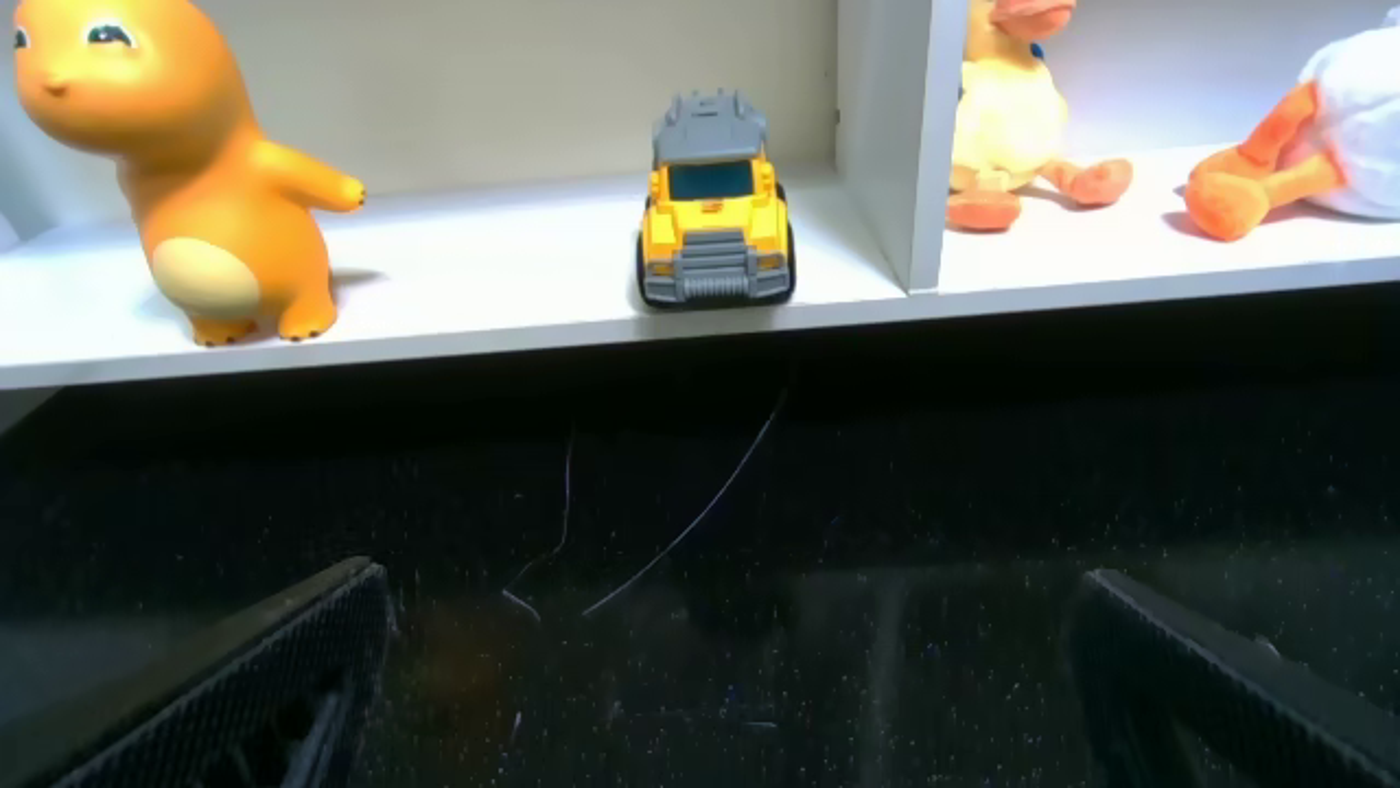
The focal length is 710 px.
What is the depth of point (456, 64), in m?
0.43
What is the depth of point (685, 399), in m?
0.42
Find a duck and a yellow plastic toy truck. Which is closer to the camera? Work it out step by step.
Duck: pixel (1013, 108), depth ≈ 34.0 cm
Yellow plastic toy truck: pixel (716, 261), depth ≈ 28.1 cm
Compare the depths: 28.1 < 34.0
Closer to the camera: yellow plastic toy truck
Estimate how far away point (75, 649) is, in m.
0.30
